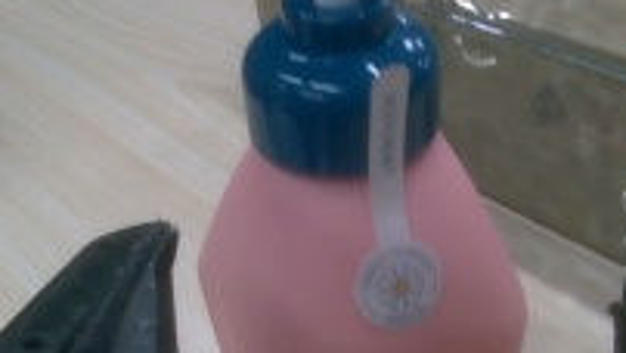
Who's farther from the camera here, the spot at 379,190 or the spot at 23,165? -> The spot at 23,165
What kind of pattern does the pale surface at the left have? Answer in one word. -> Woodgrain
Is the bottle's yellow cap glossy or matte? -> The cap isn't yellow; it is blue and glossy.
Compute the depth of the bottle at pixel 361,311 in camera coordinates. Roughly is fine. -> 0.13 meters
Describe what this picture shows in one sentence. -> A pink bottle with a shiny blue top and a pale seal strip stands on a light wood-look surface, with dark gripper fingers at the edges of the view.
